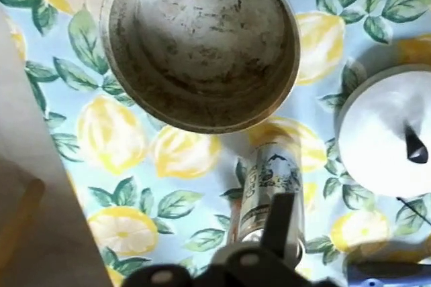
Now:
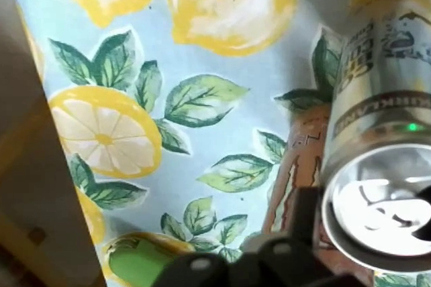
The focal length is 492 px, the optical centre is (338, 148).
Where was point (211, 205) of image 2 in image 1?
[192, 261]
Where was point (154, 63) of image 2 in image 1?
[148, 189]
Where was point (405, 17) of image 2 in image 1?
[271, 159]
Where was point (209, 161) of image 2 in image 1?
[187, 236]
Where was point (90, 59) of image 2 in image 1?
[111, 193]
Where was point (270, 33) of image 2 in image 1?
[210, 164]
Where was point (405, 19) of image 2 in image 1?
[270, 160]
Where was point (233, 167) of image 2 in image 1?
[202, 237]
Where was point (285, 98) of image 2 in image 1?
[225, 194]
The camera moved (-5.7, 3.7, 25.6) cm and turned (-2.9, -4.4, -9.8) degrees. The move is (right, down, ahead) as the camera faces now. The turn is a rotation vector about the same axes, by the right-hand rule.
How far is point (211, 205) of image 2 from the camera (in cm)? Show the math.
Same point in image 1: (192, 261)
Lens distortion: small
With the camera's turn undone = (192, 261) rotated by (2.9, 4.4, 9.8) degrees = (219, 211)
Parallax in x = 219 − 211 = 8 px, too small to triangulate
Depth ≈ 36.8 cm
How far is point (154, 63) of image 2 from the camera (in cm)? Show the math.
Same point in image 1: (148, 189)
Lens distortion: small
With the camera's turn undone = (148, 189) rotated by (2.9, 4.4, 9.8) degrees = (188, 135)
Parallax in y = 135 − 63 = 72 px
Pixels from centre = 135 − 148 = -13 px
Depth = (focal length × move down − pixels from centre × move ahead) ÷ parallax = (492 × 3.7 − (-13) × 25.6) ÷ 72 = (1820.4 − (-332.8)) ÷ 72 = 2153.2 ÷ 72 = 29.9 cm
